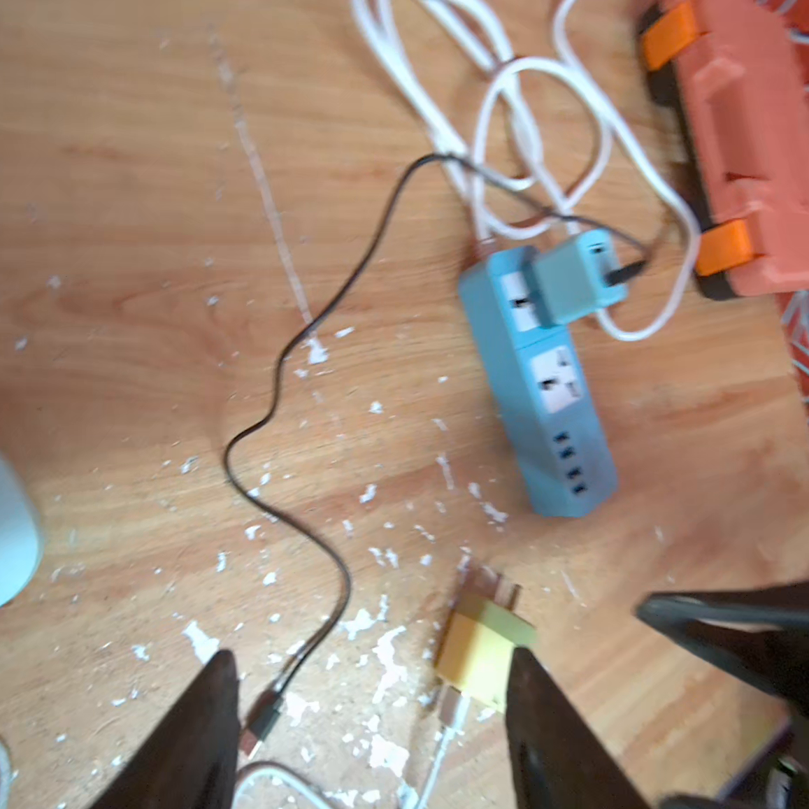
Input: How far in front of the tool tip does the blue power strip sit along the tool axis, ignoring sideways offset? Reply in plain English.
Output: Approx. 20.3cm.
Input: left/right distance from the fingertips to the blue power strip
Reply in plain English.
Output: My estimate is 9.4cm to the right.
